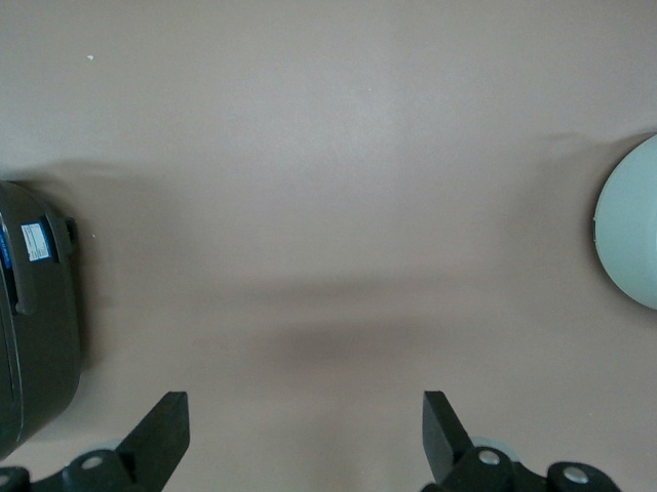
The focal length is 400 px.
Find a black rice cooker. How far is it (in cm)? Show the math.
Location: (36, 328)
Edges: (40, 199), (40, 428)
Apparent size = 428 - 199 = 229 px
True size: about 29.5 cm
Depth = focal length * true size / apparent size = 400 * 29.5 / 229 = 51.5 cm
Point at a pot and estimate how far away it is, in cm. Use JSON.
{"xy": [631, 227], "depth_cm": 45.4}
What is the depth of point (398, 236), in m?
0.557
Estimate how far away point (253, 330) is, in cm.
58.6
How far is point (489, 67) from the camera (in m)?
0.520
